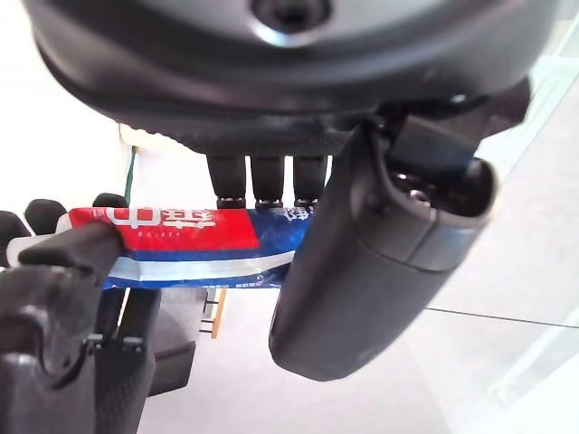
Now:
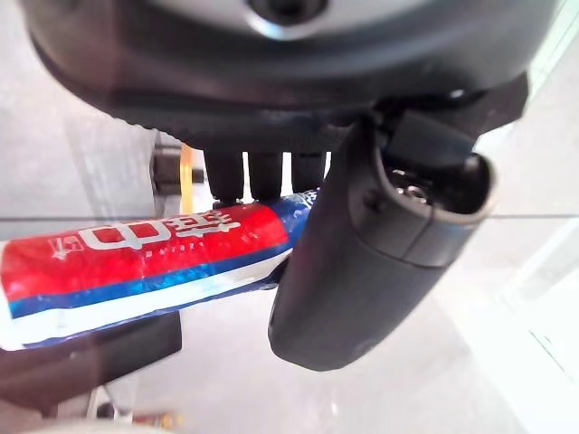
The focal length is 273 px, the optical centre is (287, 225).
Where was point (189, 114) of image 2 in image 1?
on the gripper
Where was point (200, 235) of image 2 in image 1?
moved
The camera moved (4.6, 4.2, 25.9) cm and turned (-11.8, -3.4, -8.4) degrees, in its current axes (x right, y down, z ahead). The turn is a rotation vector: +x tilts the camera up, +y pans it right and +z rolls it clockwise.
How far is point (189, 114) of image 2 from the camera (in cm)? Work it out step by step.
Match in image 1: it moves with the camera, so can't triangulate
Estimated depth ≈ 5.9 cm
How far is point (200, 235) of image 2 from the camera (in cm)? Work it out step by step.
Match in image 1: it moved, so can't triangulate
Estimated depth ≈ 6.0 cm
